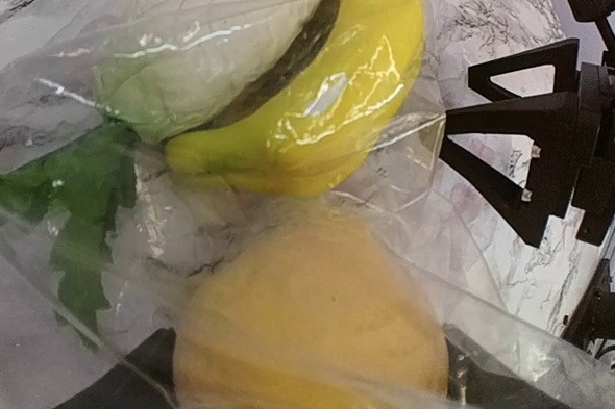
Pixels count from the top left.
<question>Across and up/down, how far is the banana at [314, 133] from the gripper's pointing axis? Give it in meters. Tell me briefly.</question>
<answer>It's 0.002 metres right and 0.052 metres up.</answer>
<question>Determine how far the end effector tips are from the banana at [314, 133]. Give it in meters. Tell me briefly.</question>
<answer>0.065 metres in a straight line.</answer>
